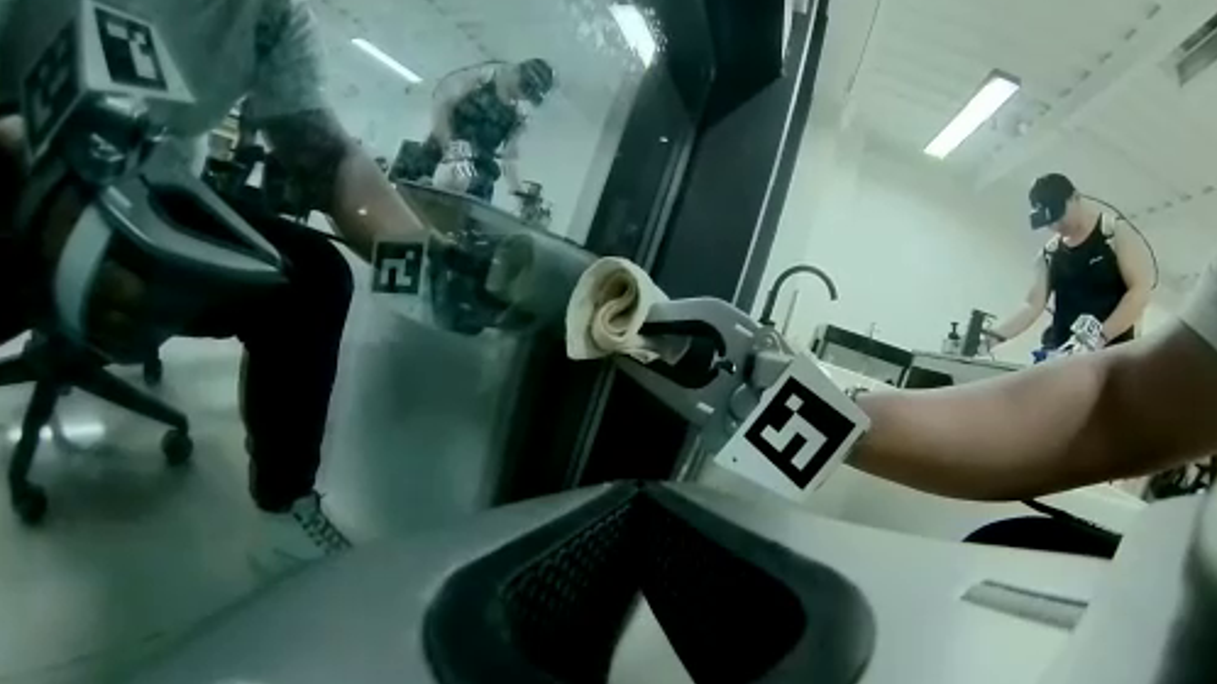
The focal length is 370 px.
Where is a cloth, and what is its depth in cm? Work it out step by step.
Position in the image: (614, 296)
Opposite edges: (610, 355), (621, 260)
Size in pixels = √((621 - 610)² + (355 - 260)²) = 96 px
True size ≈ 7.1 cm
Distance = focal length × true size / size in pixels = 370 × 7.1 / 96 = 27.4 cm
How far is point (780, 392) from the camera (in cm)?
22.8
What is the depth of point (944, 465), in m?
0.23
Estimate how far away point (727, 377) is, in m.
0.27
